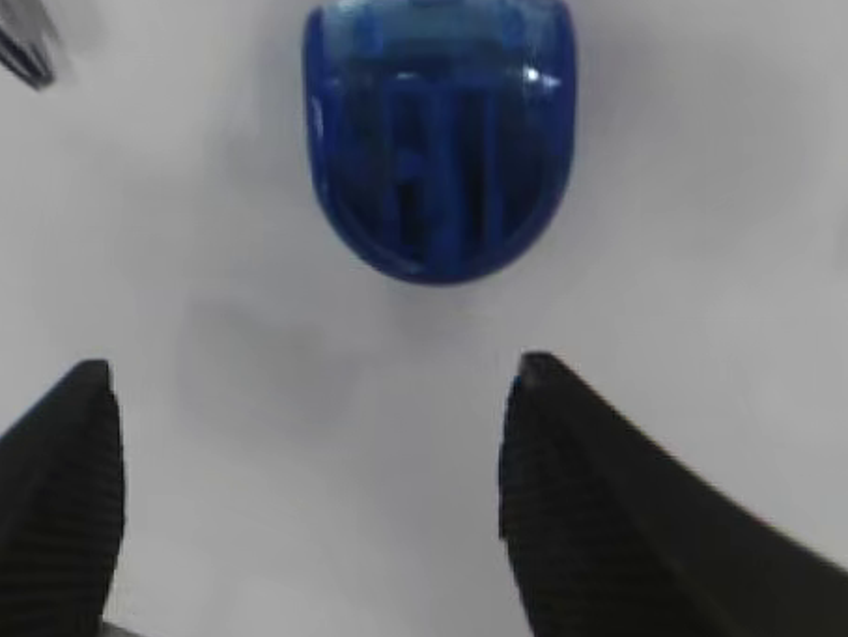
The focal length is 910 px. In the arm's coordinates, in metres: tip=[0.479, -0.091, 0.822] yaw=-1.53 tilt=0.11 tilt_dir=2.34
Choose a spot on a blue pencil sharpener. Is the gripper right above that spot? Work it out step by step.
Blue pencil sharpener: pixel (441, 131)
Going straight down, the gripper lands at: (320, 243)
Error right in the image ≈ 0.017 m
Error up in the image ≈ 0.027 m
Image right, in the arm's axes = (cos(yaw), sin(yaw)) = (cos(-1.53), sin(-1.53)) = (0.041, -0.999)
Image up, in the arm's axes = (-sin(yaw), cos(yaw)) = (0.999, 0.041)
Move = error right * image right + error up * image up = 0.017 * (0.041, -0.999) + 0.027 * (0.999, 0.041) = (0.028, -0.016) m
New position = tip + move = (0.479, -0.091) + (0.028, -0.016) = (0.507, -0.107) m
Distance to move = sqrt(0.028^2 + (-0.016)^2) = 0.032 m
Lined up (within 0.02 m)? 0.032 >= 0.02, so no
